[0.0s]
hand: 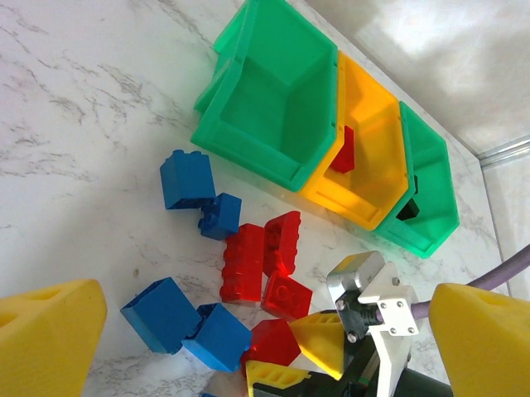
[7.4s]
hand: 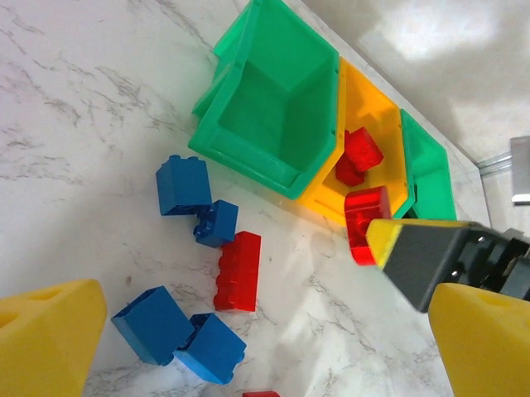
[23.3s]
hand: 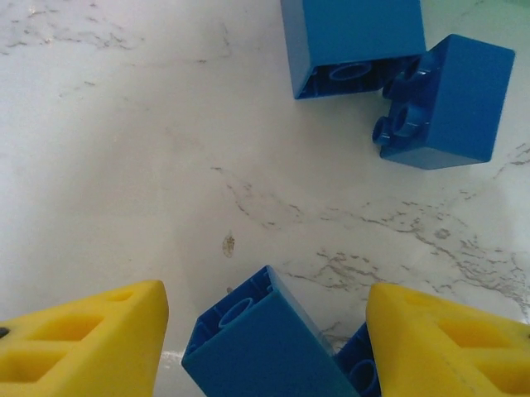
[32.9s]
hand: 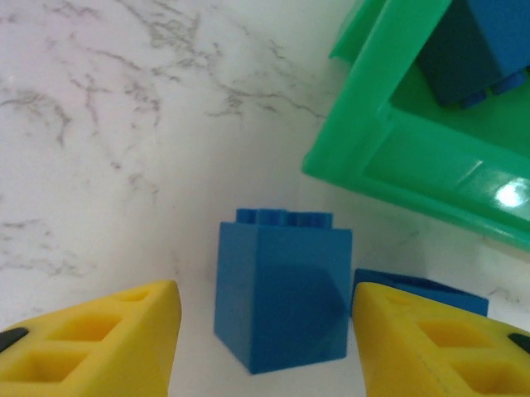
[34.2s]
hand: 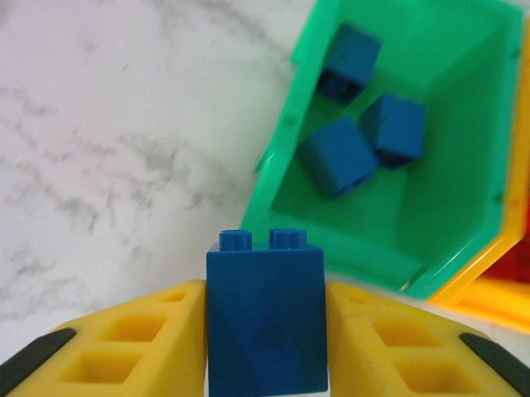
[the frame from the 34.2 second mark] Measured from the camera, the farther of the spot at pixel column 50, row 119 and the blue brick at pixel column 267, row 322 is the spot at pixel column 50, row 119.
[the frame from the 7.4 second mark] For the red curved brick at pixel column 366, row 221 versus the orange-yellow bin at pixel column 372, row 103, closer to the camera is the red curved brick.
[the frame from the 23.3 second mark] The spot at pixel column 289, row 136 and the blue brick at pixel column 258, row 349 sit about 6.9 cm from each other.
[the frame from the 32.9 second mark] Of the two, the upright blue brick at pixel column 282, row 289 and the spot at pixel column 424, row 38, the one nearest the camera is the spot at pixel column 424, row 38.
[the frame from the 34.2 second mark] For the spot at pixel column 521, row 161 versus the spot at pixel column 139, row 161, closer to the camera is the spot at pixel column 521, row 161.
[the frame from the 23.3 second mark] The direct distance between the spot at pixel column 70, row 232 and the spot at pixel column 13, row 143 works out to 3.6 cm.
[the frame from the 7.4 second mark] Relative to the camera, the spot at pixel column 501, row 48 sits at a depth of 57.0 cm.
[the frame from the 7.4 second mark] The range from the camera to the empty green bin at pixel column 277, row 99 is 40.2 cm.
